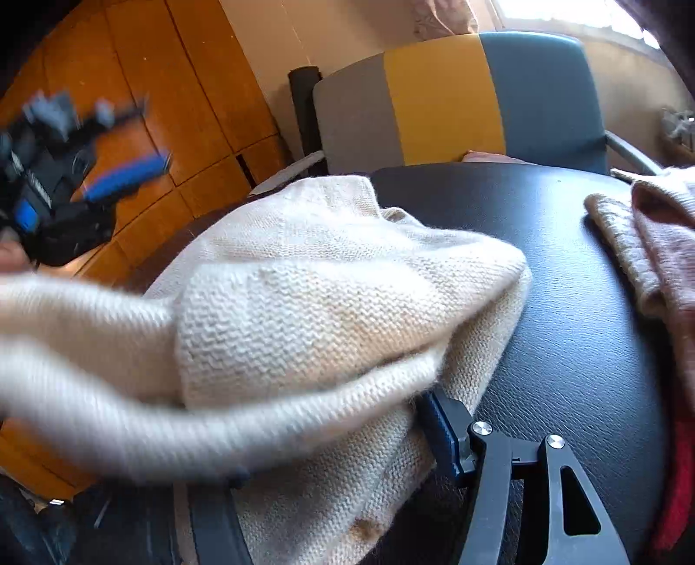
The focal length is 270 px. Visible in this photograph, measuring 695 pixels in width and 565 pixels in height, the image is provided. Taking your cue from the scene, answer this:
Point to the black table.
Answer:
(574, 313)

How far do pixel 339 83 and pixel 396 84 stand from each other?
0.271m

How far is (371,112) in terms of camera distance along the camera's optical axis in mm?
819

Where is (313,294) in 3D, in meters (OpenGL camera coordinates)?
(-0.010, 0.003, -0.082)

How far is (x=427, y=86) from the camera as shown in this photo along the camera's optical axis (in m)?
0.628

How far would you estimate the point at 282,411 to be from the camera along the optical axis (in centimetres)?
7.0

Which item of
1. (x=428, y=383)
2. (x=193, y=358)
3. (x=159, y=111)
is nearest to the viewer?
(x=193, y=358)

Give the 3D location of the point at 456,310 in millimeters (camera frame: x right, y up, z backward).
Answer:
(44, -2, -99)

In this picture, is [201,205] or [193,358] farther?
[201,205]

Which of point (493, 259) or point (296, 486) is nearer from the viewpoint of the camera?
point (296, 486)

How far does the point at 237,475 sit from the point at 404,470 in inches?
2.50

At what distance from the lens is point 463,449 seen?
0.068 meters

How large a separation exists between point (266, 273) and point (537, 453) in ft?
0.361

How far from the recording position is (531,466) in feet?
0.197

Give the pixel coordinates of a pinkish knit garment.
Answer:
(651,242)

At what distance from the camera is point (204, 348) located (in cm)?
6.7

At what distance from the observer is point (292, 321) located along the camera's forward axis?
77 millimetres

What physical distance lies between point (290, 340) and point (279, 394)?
0.053 feet

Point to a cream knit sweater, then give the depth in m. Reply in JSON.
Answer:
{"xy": [312, 304], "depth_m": 0.080}

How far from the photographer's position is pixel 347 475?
81 millimetres
